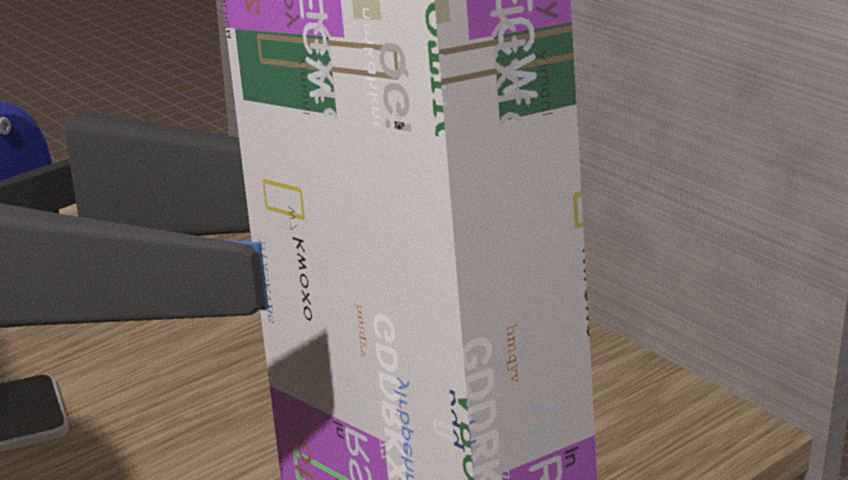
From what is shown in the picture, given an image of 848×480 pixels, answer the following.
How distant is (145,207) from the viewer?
40.5cm

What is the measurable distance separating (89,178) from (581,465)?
184 mm

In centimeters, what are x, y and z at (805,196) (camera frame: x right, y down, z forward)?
(22.2, -2.5, 80.0)

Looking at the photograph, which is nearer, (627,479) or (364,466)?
(364,466)

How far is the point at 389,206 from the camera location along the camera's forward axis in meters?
0.293

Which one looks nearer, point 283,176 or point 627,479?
point 283,176

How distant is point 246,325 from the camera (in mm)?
987

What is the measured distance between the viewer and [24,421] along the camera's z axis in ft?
2.865

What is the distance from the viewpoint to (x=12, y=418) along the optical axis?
0.876 metres

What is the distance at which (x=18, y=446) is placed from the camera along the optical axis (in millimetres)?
859

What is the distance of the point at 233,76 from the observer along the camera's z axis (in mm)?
336

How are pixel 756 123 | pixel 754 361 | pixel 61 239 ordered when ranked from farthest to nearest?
pixel 754 361 > pixel 756 123 > pixel 61 239

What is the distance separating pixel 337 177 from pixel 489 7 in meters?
0.058

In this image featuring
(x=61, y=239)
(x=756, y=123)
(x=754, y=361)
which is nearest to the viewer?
(x=61, y=239)

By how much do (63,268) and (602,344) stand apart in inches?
26.60

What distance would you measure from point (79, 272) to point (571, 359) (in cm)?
11.3

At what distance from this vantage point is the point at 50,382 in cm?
91.2

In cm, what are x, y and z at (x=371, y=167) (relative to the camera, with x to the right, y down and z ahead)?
(-1.1, -1.6, 29.5)

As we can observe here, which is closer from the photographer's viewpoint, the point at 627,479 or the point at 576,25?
the point at 627,479

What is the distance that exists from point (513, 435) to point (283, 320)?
76mm

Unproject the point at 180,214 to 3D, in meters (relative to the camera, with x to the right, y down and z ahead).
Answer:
(-0.071, -0.007, 0.399)

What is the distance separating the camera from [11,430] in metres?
0.865

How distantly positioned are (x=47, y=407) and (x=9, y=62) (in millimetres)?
2497
